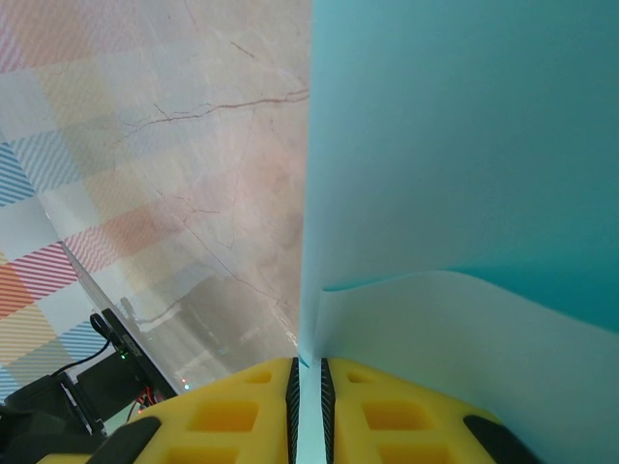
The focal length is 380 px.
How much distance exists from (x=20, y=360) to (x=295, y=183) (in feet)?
2.614

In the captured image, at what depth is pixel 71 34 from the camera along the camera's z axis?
0.433 feet

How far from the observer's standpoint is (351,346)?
8.4 cm

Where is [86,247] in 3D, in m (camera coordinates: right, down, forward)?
(-0.224, 0.015, 0.386)

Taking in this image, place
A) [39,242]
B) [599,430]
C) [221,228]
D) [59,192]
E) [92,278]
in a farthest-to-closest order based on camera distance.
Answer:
[39,242] → [92,278] → [59,192] → [221,228] → [599,430]

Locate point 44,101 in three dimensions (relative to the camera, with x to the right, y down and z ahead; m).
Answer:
(-0.150, -0.076, 0.217)

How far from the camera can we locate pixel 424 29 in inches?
1.67

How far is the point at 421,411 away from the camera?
0.066 metres

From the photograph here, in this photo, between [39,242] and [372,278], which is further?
[39,242]

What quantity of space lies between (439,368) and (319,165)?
41 mm

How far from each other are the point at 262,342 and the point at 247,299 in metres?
0.018

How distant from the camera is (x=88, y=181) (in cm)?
22.5

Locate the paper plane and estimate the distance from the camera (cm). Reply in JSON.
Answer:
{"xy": [464, 145], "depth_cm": 4.5}

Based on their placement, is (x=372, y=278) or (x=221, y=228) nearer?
(x=372, y=278)

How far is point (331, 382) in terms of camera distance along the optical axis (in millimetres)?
76

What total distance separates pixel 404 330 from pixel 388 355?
1.0 centimetres

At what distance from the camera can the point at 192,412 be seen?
0.215 feet

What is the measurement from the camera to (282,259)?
93 mm
